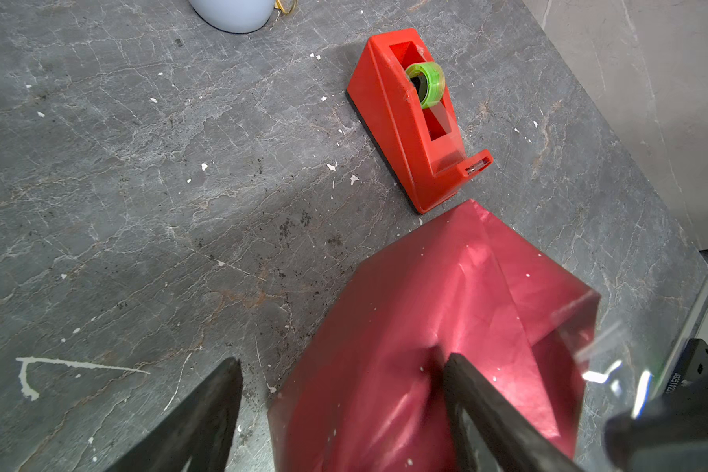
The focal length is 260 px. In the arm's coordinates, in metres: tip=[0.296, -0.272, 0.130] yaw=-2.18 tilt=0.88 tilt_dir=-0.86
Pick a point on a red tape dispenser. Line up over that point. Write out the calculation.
Red tape dispenser: at (397, 91)
Spot straight below the gripper: (340, 376)
Offset right in the image ≈ 0.069 m
Offset up in the image ≈ 0.202 m
Image right, in the arm's axes = (cos(yaw), sin(yaw)) = (cos(-2.18), sin(-2.18)) = (-0.572, -0.820)
Image up, in the arm's axes = (-sin(yaw), cos(yaw)) = (0.820, -0.572)
Move = offset right * image right + offset up * image up = 0.069 * (-0.572, -0.820) + 0.202 * (0.820, -0.572) = (0.126, -0.172) m
New position = tip + move = (0.296, -0.272) + (0.126, -0.172) = (0.422, -0.444) m
Distance to move = sqrt(0.126^2 + (-0.172)^2) = 0.213 m
Lined up already (within 0.02 m)? 0.213 >= 0.02, so no
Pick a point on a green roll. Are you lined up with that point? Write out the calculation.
Green roll: at (426, 76)
Spot straight below the gripper: (340, 376)
Offset right in the image ≈ 0.091 m
Offset up in the image ≈ 0.210 m
Image right, in the arm's axes = (cos(yaw), sin(yaw)) = (cos(-2.18), sin(-2.18)) = (-0.572, -0.820)
Image up, in the arm's axes = (-sin(yaw), cos(yaw)) = (0.820, -0.572)
Move = offset right * image right + offset up * image up = 0.091 * (-0.572, -0.820) + 0.210 * (0.820, -0.572) = (0.120, -0.195) m
New position = tip + move = (0.296, -0.272) + (0.120, -0.195) = (0.416, -0.467) m
Distance to move = sqrt(0.120^2 + (-0.195)^2) = 0.229 m
Lined up (within 0.02 m)? 0.229 >= 0.02, so no
